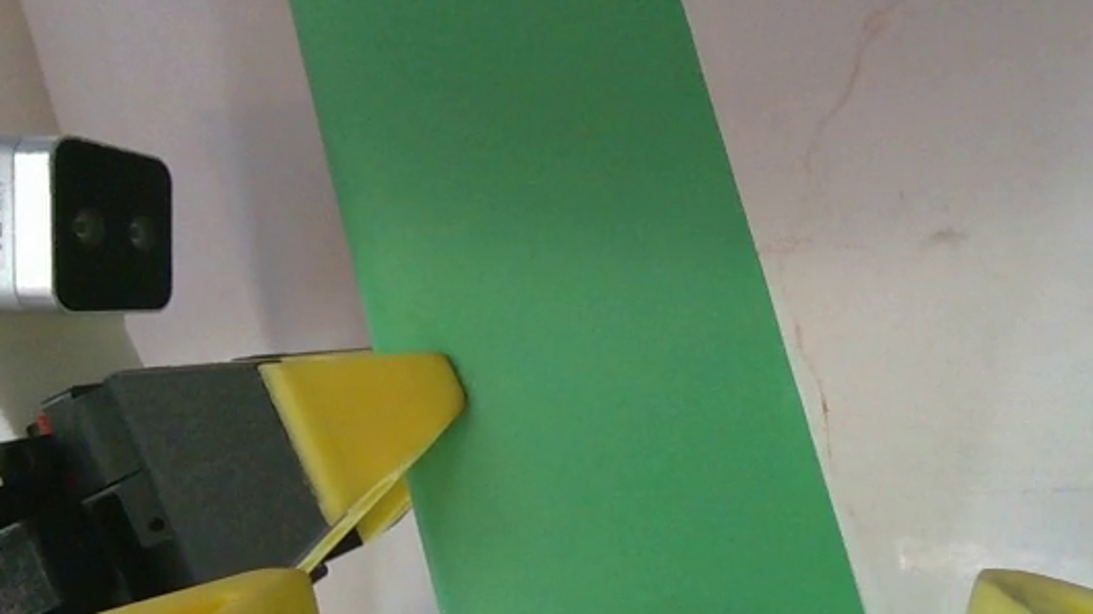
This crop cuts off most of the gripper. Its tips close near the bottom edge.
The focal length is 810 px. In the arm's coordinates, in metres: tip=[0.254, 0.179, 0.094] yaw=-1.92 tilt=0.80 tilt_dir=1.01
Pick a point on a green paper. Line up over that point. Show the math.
Green paper: pixel (638, 553)
Going straight down, the gripper lands at: (959, 409)
Offset right in the picture ~ -0.060 m
Offset up in the picture ~ -0.048 m
Picture right, in the arm's axes = (cos(yaw), sin(yaw)) = (cos(-1.92), sin(-1.92)) = (-0.342, -0.940)
Picture up, in the arm's axes = (-sin(yaw), cos(yaw)) = (0.940, -0.342)
Move = offset right * picture right + offset up * picture up = -0.060 * (-0.342, -0.940) + (-0.048) * (0.940, -0.342) = (-0.025, 0.073) m
New position = tip + move = (0.254, 0.179) + (-0.025, 0.073) = (0.229, 0.252) m
Distance to move = sqrt((-0.025)**2 + 0.073**2) = 0.077 m
Lined up already (within 0.02 m)? 0.077 >= 0.02, so no
